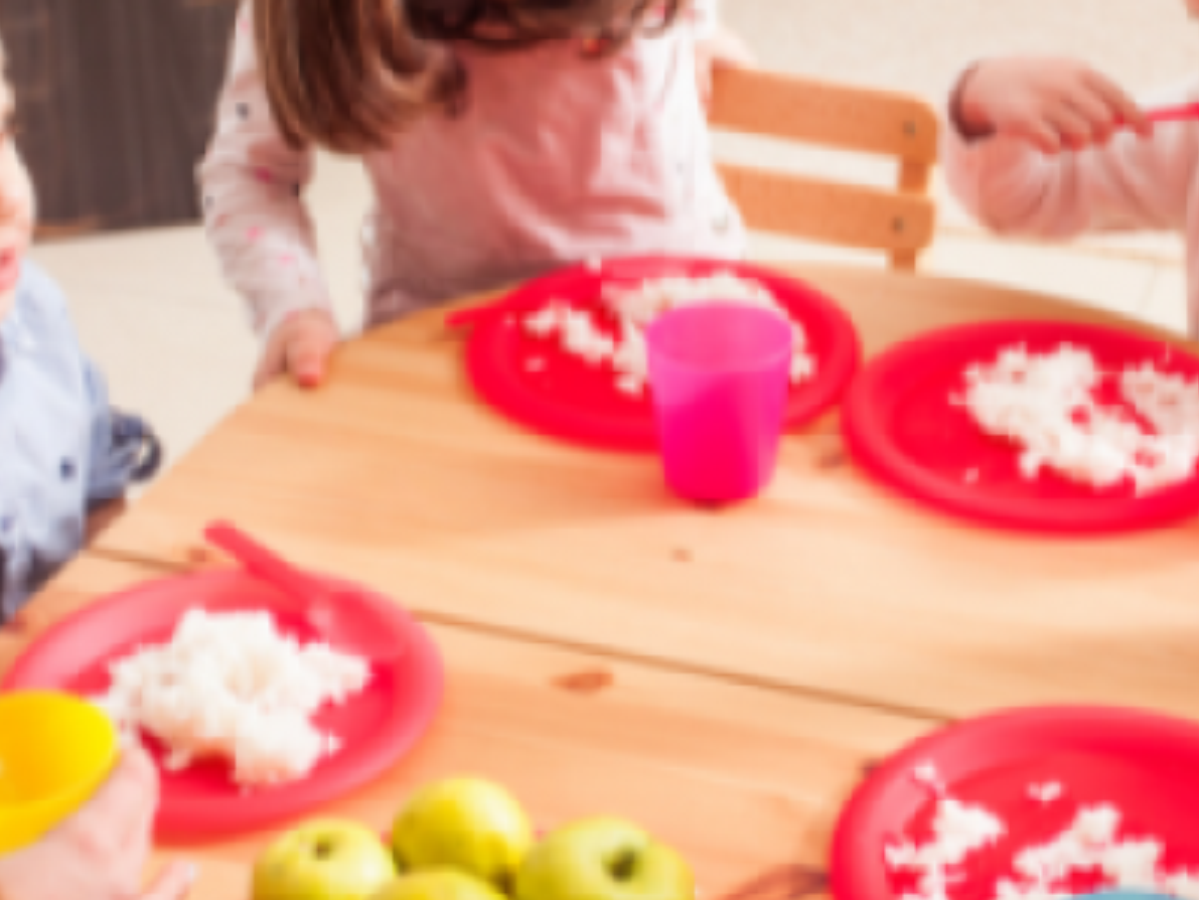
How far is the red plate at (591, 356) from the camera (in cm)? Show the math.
Edges: (469, 381), (855, 326)
True size parallel to the image plane ≈ 29.8 cm
Size in pixels = √((855 − 469)² + (381 − 326)²) = 390 px
Focal length ≈ 2030 px
Distance = focal length × true size ÷ size in pixels = 2030 × 29.8 ÷ 390 = 155.1 cm
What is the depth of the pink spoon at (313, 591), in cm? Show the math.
Edges: (207, 523), (393, 663)
True size parallel to the image plane ≈ 14.6 cm
Size in pixels = √((393 − 207)² + (663 − 523)²) = 233 px
Distance = focal length × true size ÷ size in pixels = 2030 × 14.6 ÷ 233 = 127.2 cm
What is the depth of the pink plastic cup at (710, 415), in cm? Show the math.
Edges: (716, 300), (716, 506)
True size parallel to the image plane ≈ 13.8 cm
Size in pixels = 506 − 300 = 206 px
Distance = focal length × true size ÷ size in pixels = 2030 × 13.8 ÷ 206 = 136.0 cm
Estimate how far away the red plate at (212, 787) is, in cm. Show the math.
Edges: (3, 682), (442, 665)
True size parallel to the image plane ≈ 26.1 cm
Size in pixels = √((442 − 3)² + (682 − 665)²) = 439 px
Distance = focal length × true size ÷ size in pixels = 2030 × 26.1 ÷ 439 = 120.7 cm
